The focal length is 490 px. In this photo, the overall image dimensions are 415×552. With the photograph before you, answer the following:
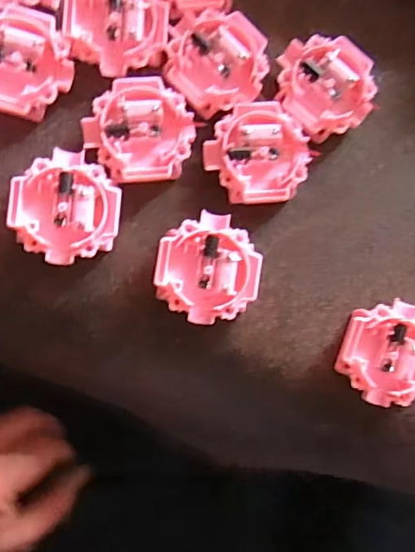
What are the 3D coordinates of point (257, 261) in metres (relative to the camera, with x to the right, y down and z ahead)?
(0.026, -0.007, 0.253)

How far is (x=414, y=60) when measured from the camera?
29.2 centimetres

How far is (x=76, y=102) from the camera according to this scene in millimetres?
262

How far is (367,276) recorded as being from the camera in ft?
0.910

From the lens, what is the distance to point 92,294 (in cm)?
25.6

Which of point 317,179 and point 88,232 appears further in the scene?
point 317,179

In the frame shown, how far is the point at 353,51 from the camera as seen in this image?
272 mm

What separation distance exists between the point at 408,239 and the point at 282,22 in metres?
0.143

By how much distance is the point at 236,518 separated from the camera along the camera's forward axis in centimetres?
42.9

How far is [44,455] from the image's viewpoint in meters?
0.297

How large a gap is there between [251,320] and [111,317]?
7.4 centimetres

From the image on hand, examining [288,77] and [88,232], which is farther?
[288,77]

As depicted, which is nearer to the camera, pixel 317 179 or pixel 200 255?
pixel 200 255

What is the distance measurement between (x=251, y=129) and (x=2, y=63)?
0.128m

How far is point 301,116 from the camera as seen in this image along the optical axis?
0.267m

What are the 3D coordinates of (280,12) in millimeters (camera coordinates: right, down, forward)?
(42, -150, 286)

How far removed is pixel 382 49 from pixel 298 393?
20.3cm

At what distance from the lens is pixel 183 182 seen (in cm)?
26.7

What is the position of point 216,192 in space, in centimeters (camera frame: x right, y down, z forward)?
(0.5, -4.5, 26.7)

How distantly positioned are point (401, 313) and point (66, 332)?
0.181 meters

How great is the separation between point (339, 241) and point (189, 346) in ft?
0.338
